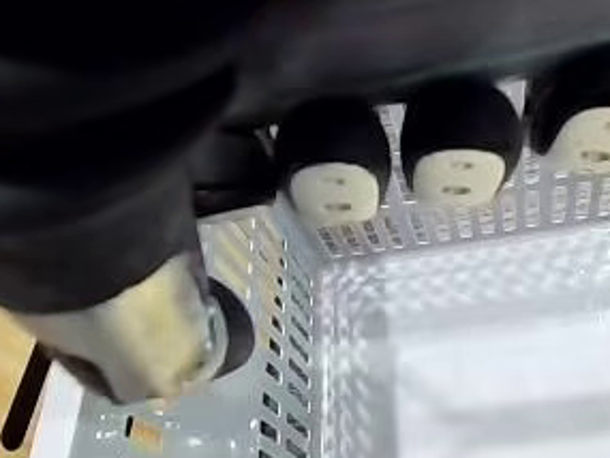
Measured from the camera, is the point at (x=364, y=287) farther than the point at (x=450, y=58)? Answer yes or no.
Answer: yes
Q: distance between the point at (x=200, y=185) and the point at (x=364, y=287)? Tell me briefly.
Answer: It's about 32.2 centimeters.
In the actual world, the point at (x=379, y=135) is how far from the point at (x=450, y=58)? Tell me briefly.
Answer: ~1.4 centimeters
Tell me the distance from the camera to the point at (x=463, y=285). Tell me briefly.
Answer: Estimated at 39.7 centimeters.
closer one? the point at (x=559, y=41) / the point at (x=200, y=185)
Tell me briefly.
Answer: the point at (x=559, y=41)
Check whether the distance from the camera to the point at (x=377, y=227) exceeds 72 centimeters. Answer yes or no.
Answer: no
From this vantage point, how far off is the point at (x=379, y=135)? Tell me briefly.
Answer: Roughly 8.9 centimeters.
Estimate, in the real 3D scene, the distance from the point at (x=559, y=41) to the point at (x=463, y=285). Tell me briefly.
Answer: Looks like 33.0 centimeters.
